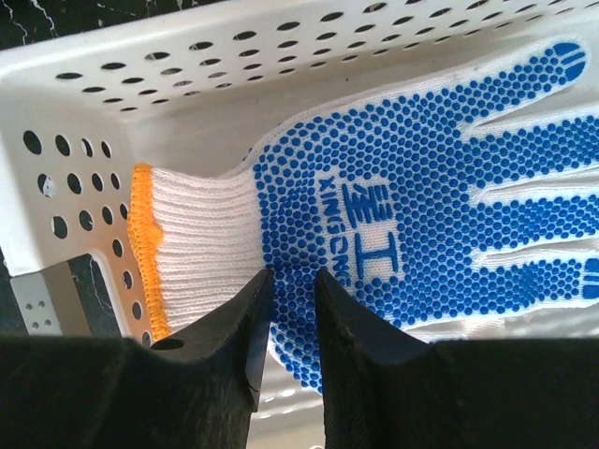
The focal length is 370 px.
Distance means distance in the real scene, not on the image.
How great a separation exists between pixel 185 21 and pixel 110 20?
10.6cm

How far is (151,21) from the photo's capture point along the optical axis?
0.10 metres

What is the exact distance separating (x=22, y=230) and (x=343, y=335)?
10.3 cm

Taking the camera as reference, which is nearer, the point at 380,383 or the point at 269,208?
the point at 380,383

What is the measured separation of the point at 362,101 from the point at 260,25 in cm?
5.0

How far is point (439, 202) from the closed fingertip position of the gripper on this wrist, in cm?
6.7

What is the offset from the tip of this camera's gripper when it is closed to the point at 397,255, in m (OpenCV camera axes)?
(0.042, -0.008, 0.001)

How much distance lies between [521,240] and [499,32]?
10.2 cm

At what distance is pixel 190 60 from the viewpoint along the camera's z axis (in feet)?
0.42

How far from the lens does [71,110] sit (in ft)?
0.45

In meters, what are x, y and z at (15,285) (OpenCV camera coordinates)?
(-0.090, 0.018, 0.114)

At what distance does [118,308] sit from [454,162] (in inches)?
5.93

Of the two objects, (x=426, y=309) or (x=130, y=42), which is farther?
(x=426, y=309)

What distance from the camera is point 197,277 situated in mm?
143

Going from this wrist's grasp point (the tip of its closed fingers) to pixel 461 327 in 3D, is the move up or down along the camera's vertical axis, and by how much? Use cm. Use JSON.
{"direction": "down", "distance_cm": 3.0}

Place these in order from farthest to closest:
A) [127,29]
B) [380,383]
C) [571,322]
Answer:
[571,322], [127,29], [380,383]

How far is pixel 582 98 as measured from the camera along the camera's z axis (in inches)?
6.01

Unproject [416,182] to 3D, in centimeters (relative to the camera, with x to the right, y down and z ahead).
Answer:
(4.7, -1.9, 14.9)

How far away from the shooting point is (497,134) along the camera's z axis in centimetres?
15.0

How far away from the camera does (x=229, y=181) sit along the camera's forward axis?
14.3 cm

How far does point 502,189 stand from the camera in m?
0.15

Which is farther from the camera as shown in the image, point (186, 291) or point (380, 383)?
point (186, 291)

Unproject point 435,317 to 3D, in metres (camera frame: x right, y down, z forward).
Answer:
(0.057, 0.037, 0.153)

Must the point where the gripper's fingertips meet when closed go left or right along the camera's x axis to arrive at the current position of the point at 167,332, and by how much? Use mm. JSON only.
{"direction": "left", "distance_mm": 50}

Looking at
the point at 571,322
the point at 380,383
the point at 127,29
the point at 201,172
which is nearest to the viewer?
the point at 380,383

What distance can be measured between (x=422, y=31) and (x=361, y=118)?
0.05 metres

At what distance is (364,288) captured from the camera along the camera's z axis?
14.9 centimetres
